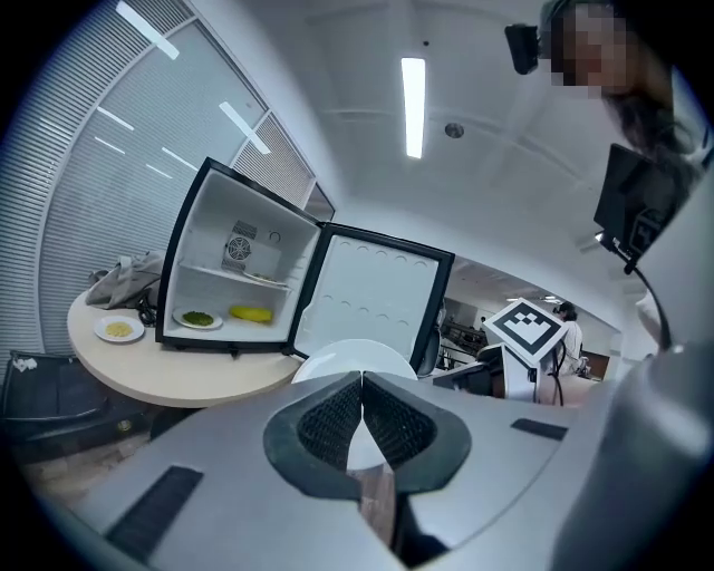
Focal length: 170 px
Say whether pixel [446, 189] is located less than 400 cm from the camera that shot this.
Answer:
yep
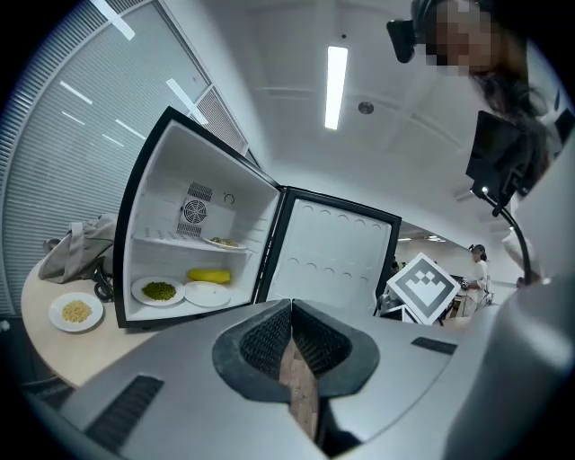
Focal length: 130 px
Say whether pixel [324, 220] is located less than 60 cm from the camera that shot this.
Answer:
yep
